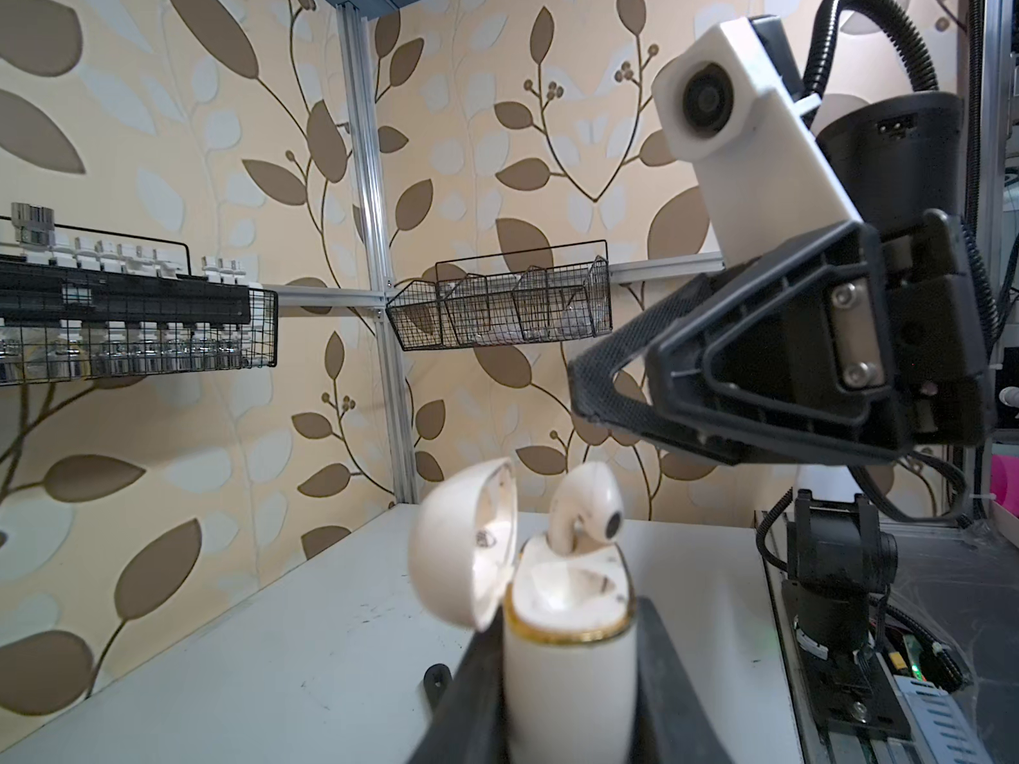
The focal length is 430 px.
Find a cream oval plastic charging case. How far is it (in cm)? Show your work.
Pixel: (570, 601)
Opposite edges: (424, 499), (597, 639)
Size in the image = sqrt((597 - 424)^2 + (639 - 499)^2) = 223 px
Real size: about 3.7 cm
Depth = focal length * real size / size in the image = 430 * 3.7 / 223 = 7.1 cm
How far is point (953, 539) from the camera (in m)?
0.61
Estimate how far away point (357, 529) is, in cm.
84.5
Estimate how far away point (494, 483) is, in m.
0.09
